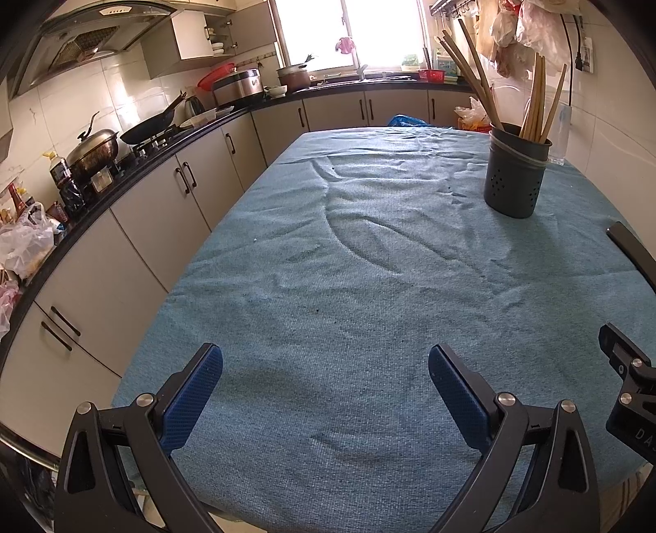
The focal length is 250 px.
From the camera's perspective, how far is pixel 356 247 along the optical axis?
0.24m

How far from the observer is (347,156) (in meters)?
0.42

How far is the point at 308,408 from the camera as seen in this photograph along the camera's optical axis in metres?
0.14

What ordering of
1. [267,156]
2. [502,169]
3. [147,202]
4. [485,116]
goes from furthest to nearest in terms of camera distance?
[267,156]
[485,116]
[147,202]
[502,169]

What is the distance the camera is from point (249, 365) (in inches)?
6.51

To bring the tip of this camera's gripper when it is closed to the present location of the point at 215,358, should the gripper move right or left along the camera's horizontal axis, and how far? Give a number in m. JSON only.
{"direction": "left", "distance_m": 0.050}

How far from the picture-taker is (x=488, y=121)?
0.90 m

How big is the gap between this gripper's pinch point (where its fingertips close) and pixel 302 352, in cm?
4.6

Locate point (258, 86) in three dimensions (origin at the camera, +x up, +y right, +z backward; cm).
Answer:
(122.5, -44.2, -127.9)

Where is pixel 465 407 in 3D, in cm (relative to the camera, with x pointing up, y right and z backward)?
(-4.7, 4.9, -6.9)

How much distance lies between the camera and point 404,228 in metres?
0.25

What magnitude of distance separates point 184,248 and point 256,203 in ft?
2.59

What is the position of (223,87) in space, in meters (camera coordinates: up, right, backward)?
(1.186, -0.658, -1.186)

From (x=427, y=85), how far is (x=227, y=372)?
1.57m

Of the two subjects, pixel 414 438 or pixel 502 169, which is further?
pixel 502 169

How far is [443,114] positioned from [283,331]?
5.041 feet

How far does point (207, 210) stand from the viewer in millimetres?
1076

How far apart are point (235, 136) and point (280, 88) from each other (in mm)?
525

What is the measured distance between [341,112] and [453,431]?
5.117 feet

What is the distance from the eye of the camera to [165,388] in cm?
7.0

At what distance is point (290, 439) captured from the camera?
4.90 inches

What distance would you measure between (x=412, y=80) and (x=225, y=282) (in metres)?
1.65

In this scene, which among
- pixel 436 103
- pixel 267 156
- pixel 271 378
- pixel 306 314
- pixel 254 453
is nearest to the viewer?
pixel 254 453

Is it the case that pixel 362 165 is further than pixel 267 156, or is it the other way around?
pixel 267 156

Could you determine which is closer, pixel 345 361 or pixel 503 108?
pixel 345 361

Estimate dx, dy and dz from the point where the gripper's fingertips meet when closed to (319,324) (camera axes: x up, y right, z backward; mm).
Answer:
(-3, -5, -53)

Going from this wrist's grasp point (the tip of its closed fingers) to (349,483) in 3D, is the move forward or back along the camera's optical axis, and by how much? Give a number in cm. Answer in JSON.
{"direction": "back", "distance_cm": 2.9}
